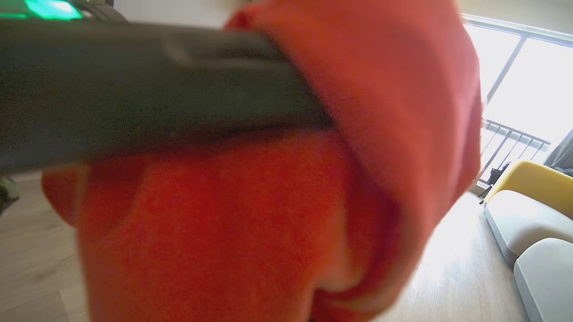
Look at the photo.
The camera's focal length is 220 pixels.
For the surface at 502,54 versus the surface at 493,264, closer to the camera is the surface at 493,264.
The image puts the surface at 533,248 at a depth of 1.07 meters.
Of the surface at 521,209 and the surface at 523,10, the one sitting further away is the surface at 523,10.
